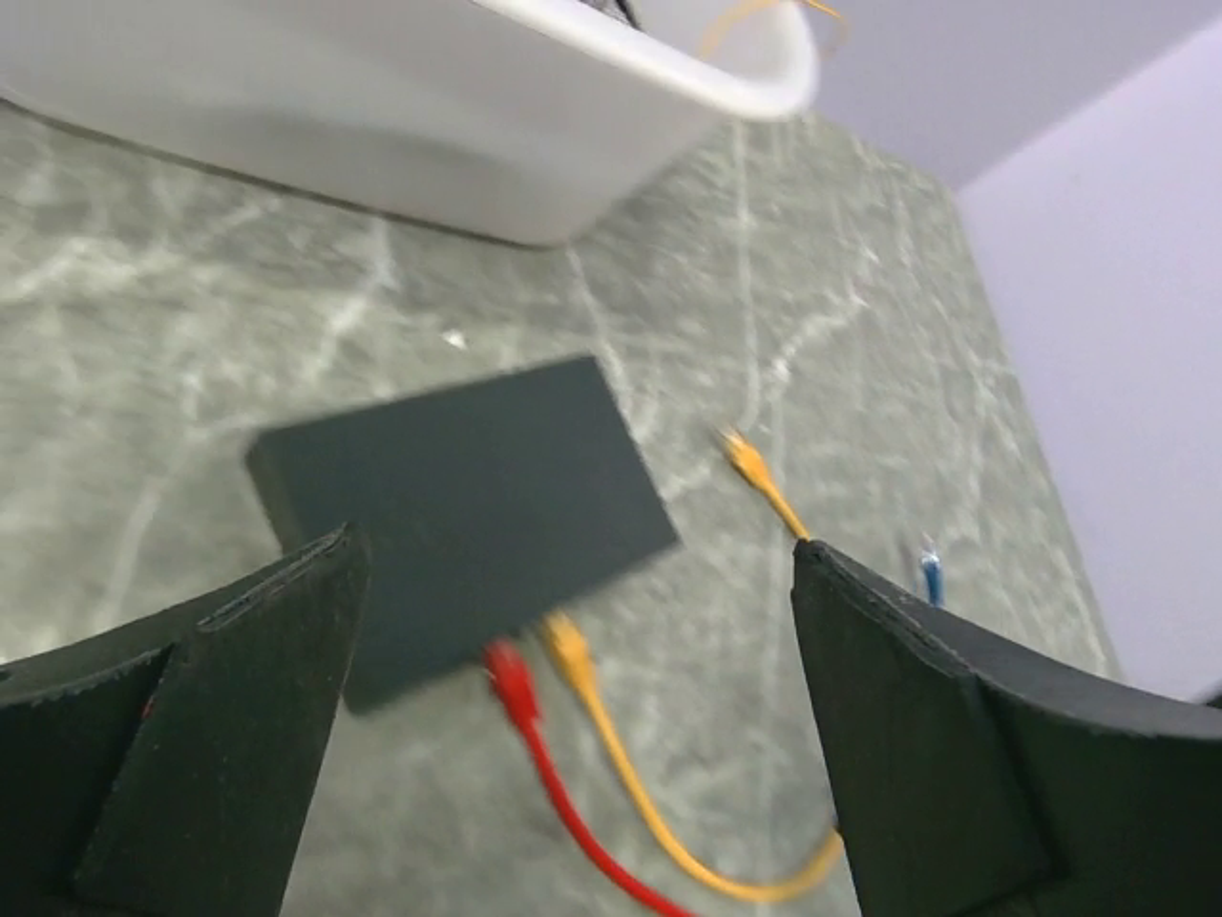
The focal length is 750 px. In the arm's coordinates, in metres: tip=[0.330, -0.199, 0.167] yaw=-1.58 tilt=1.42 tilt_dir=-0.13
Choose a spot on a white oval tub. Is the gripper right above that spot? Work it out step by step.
White oval tub: at (440, 115)
Where the gripper would land: (329, 680)
Gap right in the image ≈ -0.025 m (as if seen from straight overhead; perspective puts the point's pixel right of the landing spot)
Gap up in the image ≈ 0.183 m
Image right, in the arm's axes = (cos(yaw), sin(yaw)) = (cos(-1.58), sin(-1.58)) = (-0.009, -1.000)
Image up, in the arm's axes = (-sin(yaw), cos(yaw)) = (1.000, -0.009)
Move = gap right × image right + gap up × image up = -0.025 × (-0.009, -1.000) + 0.183 × (1.000, -0.009) = (0.183, 0.023) m
Target = tip + move = (0.330, -0.199) + (0.183, 0.023) = (0.513, -0.176) m
Length of the move = √(0.183² + 0.023²) = 0.184 m
Lined up (within 0.02 m)? 0.184 ≥ 0.02, so no
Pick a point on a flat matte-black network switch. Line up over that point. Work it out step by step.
Flat matte-black network switch: at (468, 507)
Where the gripper would land: (329, 680)
Gap right in the image ≈ 0.031 m
Gap up in the image ≈ 0.065 m
Image right, in the arm's axes = (cos(yaw), sin(yaw)) = (cos(-1.58), sin(-1.58)) = (-0.009, -1.000)
Image up, in the arm's axes = (-sin(yaw), cos(yaw)) = (1.000, -0.009)
Move = gap right × image right + gap up × image up = 0.031 × (-0.009, -1.000) + 0.065 × (1.000, -0.009) = (0.065, -0.032) m
Target = tip + move = (0.330, -0.199) + (0.065, -0.032) = (0.395, -0.231) m
Length of the move = √(0.065² + (-0.032)²) = 0.072 m
Lined up already (within 0.02 m)? 0.072 ≥ 0.02, so no
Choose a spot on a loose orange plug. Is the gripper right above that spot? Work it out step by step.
Loose orange plug: at (741, 455)
Where the gripper would land: (329, 680)
Gap right in the image ≈ 0.196 m
Gap up in the image ≈ 0.148 m
Image right, in the arm's axes = (cos(yaw), sin(yaw)) = (cos(-1.58), sin(-1.58)) = (-0.009, -1.000)
Image up, in the arm's axes = (-sin(yaw), cos(yaw)) = (1.000, -0.009)
Move = gap right × image right + gap up × image up = 0.196 × (-0.009, -1.000) + 0.148 × (1.000, -0.009) = (0.146, -0.197) m
Target = tip + move = (0.330, -0.199) + (0.146, -0.197) = (0.476, -0.396) m
Length of the move = √(0.146² + (-0.197)²) = 0.245 m
Lined up (within 0.02 m)? 0.245 ≥ 0.02, so no
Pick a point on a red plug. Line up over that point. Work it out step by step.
Red plug: at (506, 673)
Where the gripper would land: (329, 680)
Gap right in the image ≈ 0.059 m
Gap up in the image ≈ 0.009 m
Image right, in the arm's axes = (cos(yaw), sin(yaw)) = (cos(-1.58), sin(-1.58)) = (-0.009, -1.000)
Image up, in the arm's axes = (-sin(yaw), cos(yaw)) = (1.000, -0.009)
Move = gap right × image right + gap up × image up = 0.059 × (-0.009, -1.000) + 0.009 × (1.000, -0.009) = (0.008, -0.059) m
Target = tip + move = (0.330, -0.199) + (0.008, -0.059) = (0.338, -0.258) m
Length of the move = √(0.008² + (-0.059)²) = 0.060 m
Lined up already (within 0.02 m)? 0.060 ≥ 0.02, so no
